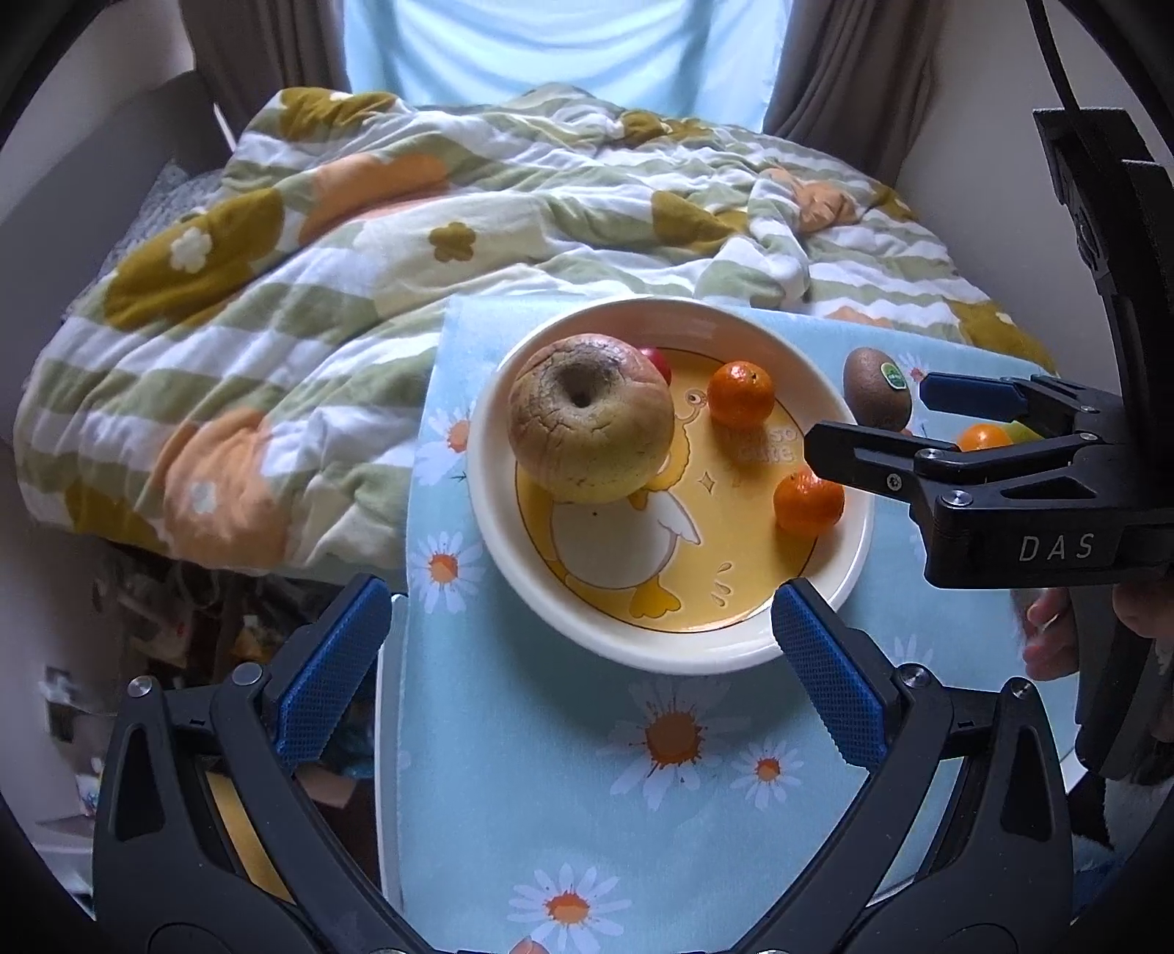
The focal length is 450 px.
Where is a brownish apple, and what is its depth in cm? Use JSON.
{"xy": [588, 402], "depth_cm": 17.9}
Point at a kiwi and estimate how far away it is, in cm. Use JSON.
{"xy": [878, 395], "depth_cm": 23.6}
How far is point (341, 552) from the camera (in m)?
0.403
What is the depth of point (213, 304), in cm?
48.8
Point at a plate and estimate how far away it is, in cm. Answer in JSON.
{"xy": [666, 577], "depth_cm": 20.0}
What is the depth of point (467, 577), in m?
0.200
